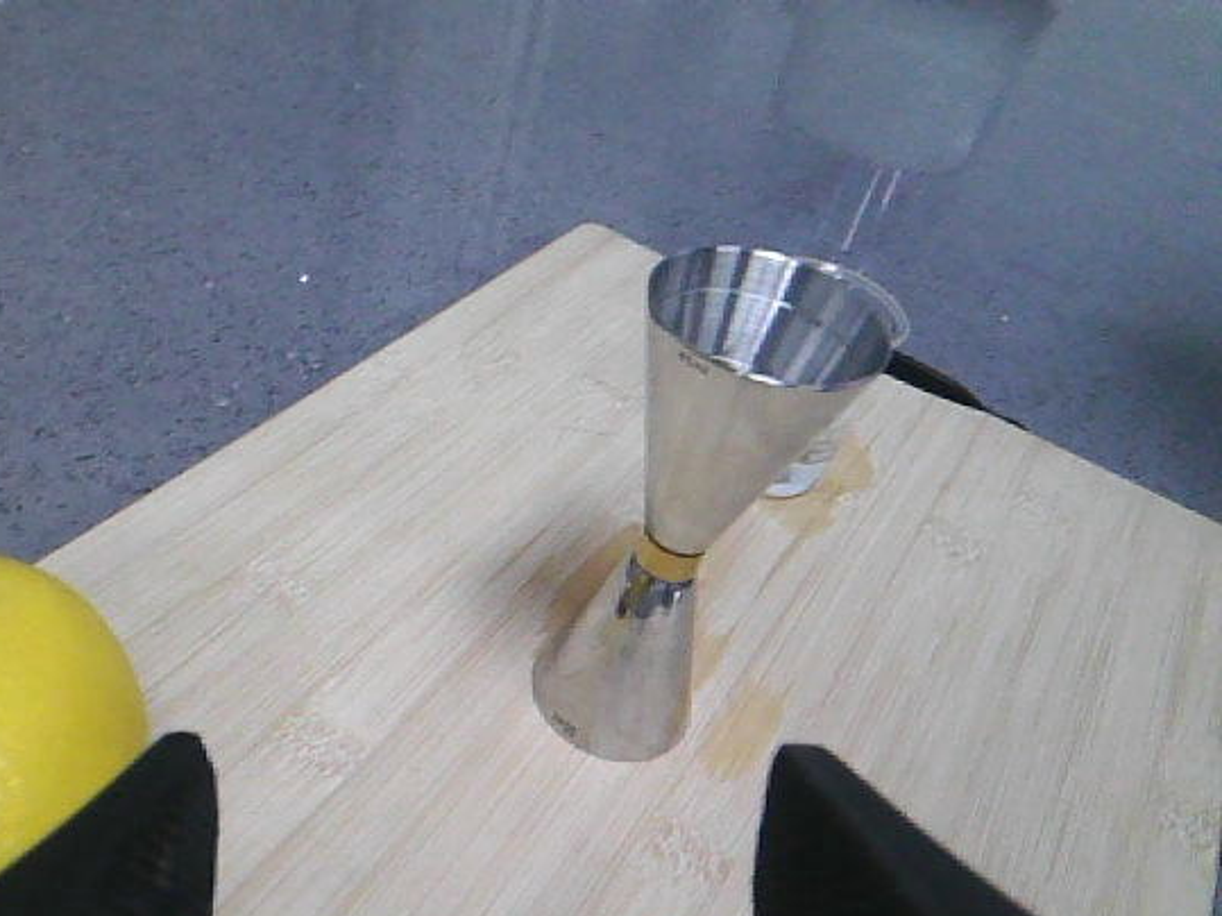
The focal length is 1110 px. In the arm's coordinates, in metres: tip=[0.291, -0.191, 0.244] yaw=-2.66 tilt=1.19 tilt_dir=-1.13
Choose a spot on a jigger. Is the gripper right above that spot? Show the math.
Jigger: at (765, 341)
Going straight down, the gripper lands: below the image
Error right in the image ≈ 0.058 m
Error up in the image ≈ 0.128 m
Image right, in the arm's axes = (cos(yaw), sin(yaw)) = (cos(-2.66), sin(-2.66)) = (-0.886, -0.463)
Image up, in the arm's axes = (-sin(yaw), cos(yaw)) = (0.463, -0.886)
Move = error right × image right + error up × image up = 0.058 × (-0.886, -0.463) + 0.128 × (0.463, -0.886) = (0.008, -0.140) m
New position = tip + move = (0.291, -0.191) + (0.008, -0.140) = (0.299, -0.331) m
Length of the move = √(0.008² + (-0.140)²) = 0.140 m
Lined up (within 0.02 m)? 0.140 ≥ 0.02, so no
